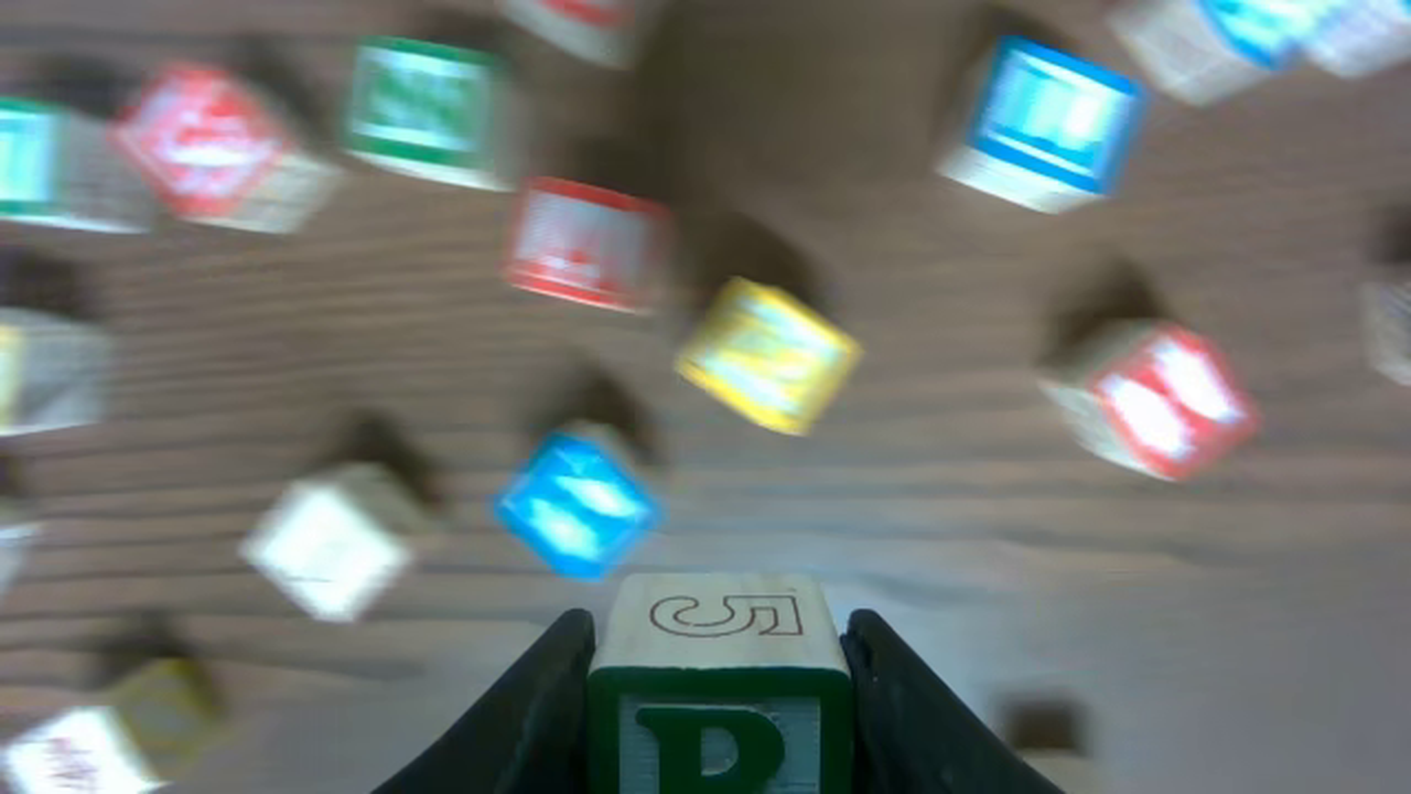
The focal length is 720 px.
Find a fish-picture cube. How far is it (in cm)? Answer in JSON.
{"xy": [1041, 155], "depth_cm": 18.1}
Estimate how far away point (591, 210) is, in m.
0.18
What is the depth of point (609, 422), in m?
0.22
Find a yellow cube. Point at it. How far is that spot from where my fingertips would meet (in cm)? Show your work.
Where the fingertips would meet: at (703, 651), depth ~ 9.5 cm
Yellow cube: at (766, 356), depth ~ 18.7 cm
Forward = object depth - fingertip depth = 18.7 - 9.5 = 9.2 cm
Right of the fingertips ~ 1.5 cm
Down from the fingertips ~ -4.5 cm
Total distance = sqrt(forward**2 + right**2 + down**2) = sqrt(9.2**2 + 1.5**2 + (-4.5)**2) = 10.4 cm
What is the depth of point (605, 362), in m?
0.22
